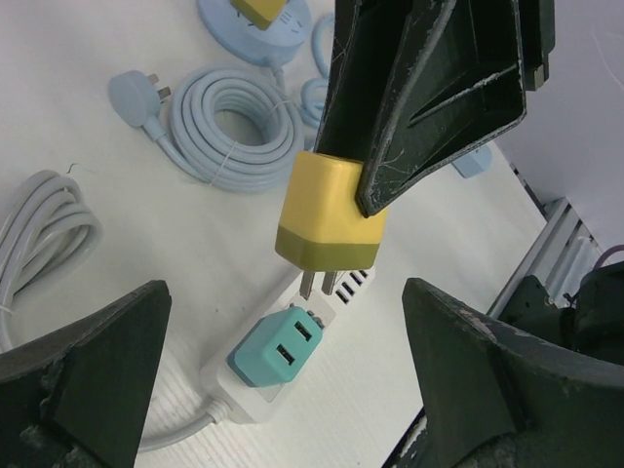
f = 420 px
Moving straight at a fixed speed, which of the yellow plug located at x=329, y=238 or the white power strip would take the camera fewer seconds to touch?

the yellow plug

With pixel rows counted downward from the top edge, which has the smaller row number, the white power strip or the yellow plug located at x=329, y=238?

the yellow plug

